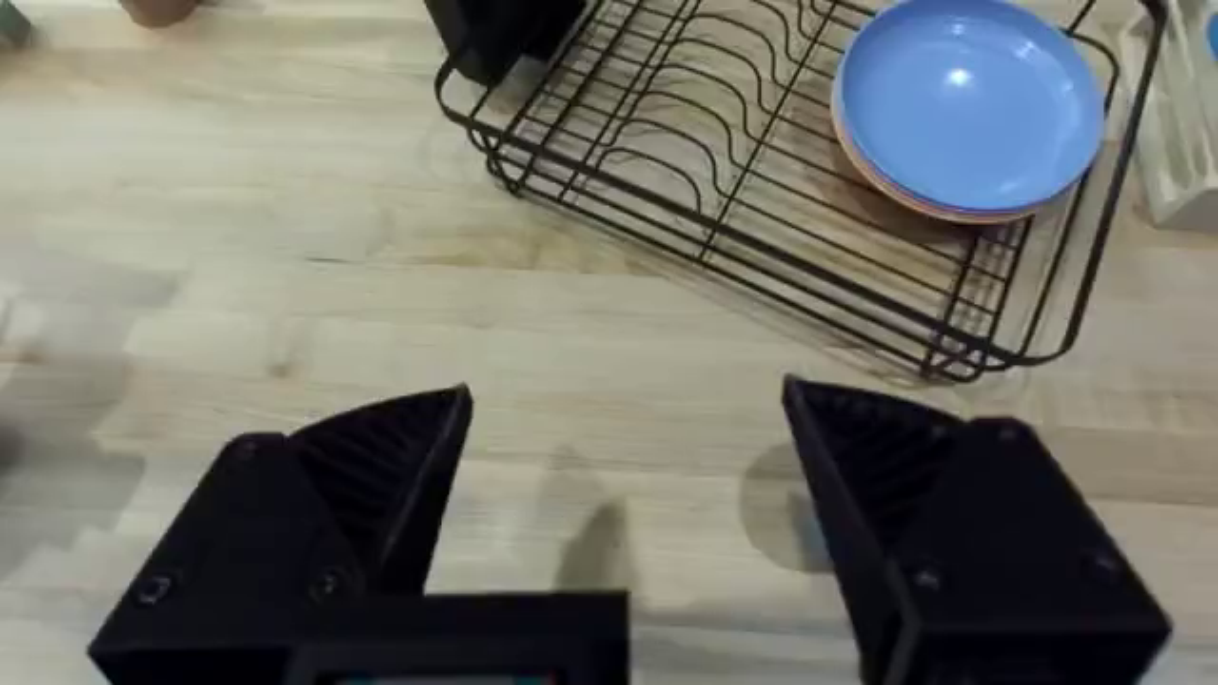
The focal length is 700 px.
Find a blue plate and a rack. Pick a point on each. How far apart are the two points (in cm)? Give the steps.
Blue plate: pixel (971, 96), depth ≈ 50.0 cm
Rack: pixel (762, 174), depth ≈ 51.4 cm
Offset in the image plane ≈ 15.7 cm
Depth offset = 51.4 - 50.0 = 1.4 cm
Distance = √(offset in the image plane² + depth offset²) = √(15.7² + 1.4²) = 15.8 cm
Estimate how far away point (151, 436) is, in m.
0.450
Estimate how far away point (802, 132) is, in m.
0.529
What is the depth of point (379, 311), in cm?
48.1
